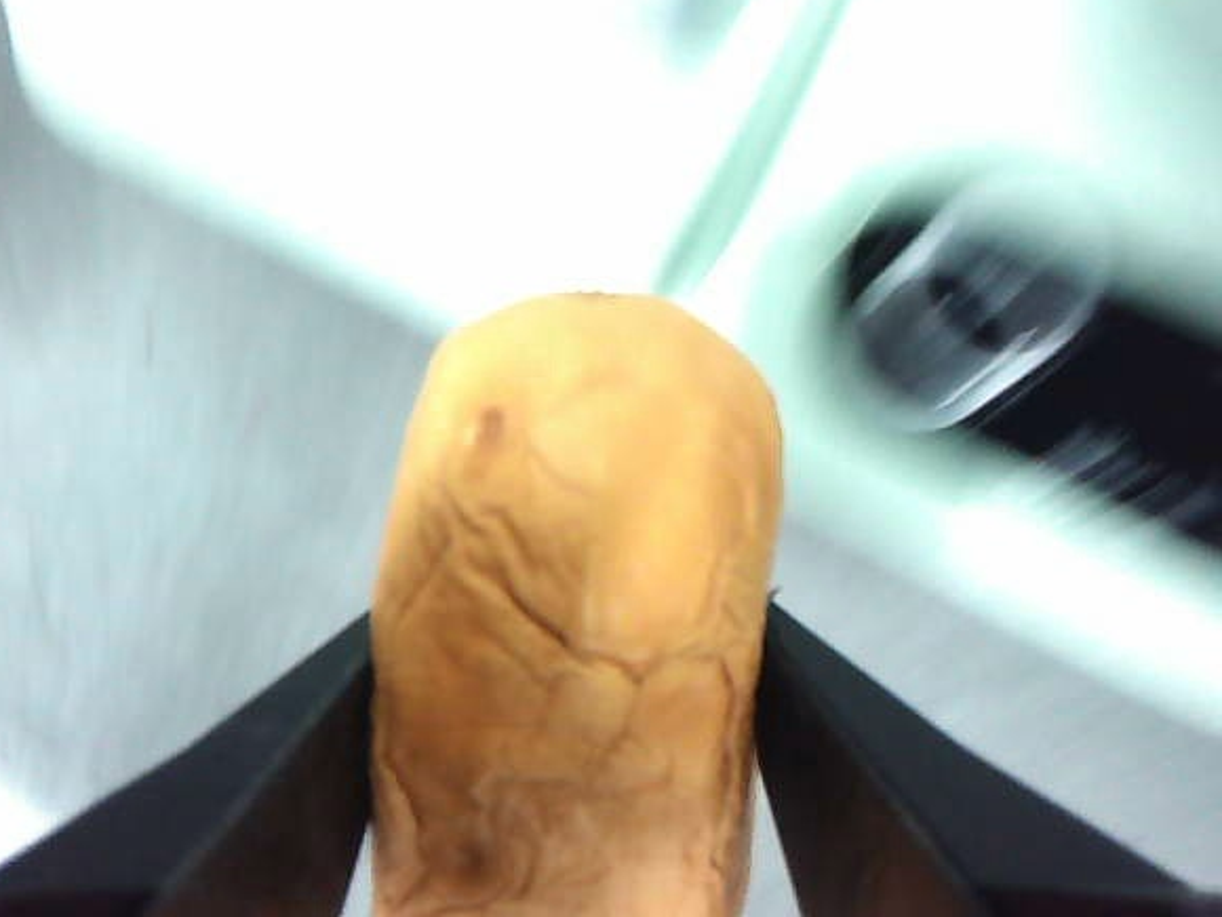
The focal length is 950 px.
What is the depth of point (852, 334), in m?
0.206
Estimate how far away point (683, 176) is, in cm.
18.9
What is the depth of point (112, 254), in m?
0.311
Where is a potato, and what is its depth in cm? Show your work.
Location: (574, 584)
Edge pixels: (373, 604), (763, 609)
Size in the image = sqrt((763 - 373)^2 + (609 - 604)^2) = 390 px
True size: about 4.3 cm
Depth = focal length * true size / size in the image = 950 * 4.3 / 390 = 10.5 cm
